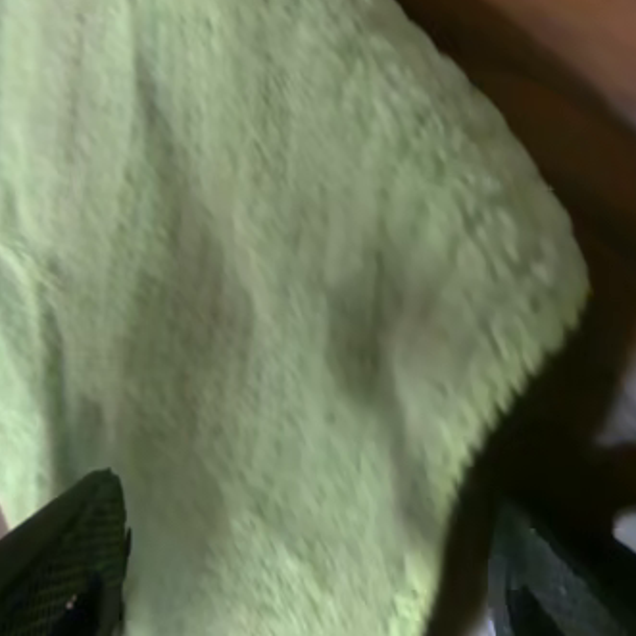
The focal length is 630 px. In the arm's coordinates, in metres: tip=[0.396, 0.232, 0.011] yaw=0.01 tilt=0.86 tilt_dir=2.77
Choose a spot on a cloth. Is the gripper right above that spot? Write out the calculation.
Cloth: pixel (246, 273)
Spot straight below the gripper: (375, 480)
Gap right in the image ~ -0.039 m
Gap up in the image ~ 0.032 m
Image right, in the arm's axes = (cos(yaw), sin(yaw)) = (cos(0.01), sin(0.01)) = (1.000, 0.010)
Image up, in the arm's axes = (-sin(yaw), cos(yaw)) = (-0.010, 1.000)
Move = gap right * image right + gap up * image up = -0.039 * (1.000, 0.010) + 0.032 * (-0.010, 1.000) = (-0.039, 0.032) m
New position = tip + move = (0.396, 0.232) + (-0.039, 0.032) = (0.357, 0.264) m
Length of the move = sqrt((-0.039)**2 + 0.032**2) = 0.050 m
Lined up (within 0.02 m)? 0.050 >= 0.02, so no
